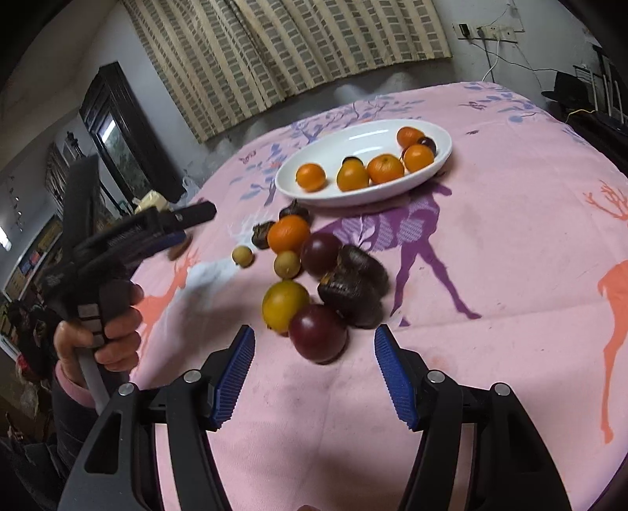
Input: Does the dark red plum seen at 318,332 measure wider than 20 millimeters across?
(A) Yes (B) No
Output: A
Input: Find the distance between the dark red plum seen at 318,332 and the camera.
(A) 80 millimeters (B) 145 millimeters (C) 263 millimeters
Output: B
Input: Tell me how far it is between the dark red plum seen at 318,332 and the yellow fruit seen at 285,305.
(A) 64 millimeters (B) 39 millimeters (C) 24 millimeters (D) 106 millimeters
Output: B
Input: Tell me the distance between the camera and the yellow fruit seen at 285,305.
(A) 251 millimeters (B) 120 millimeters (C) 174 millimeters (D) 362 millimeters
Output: C
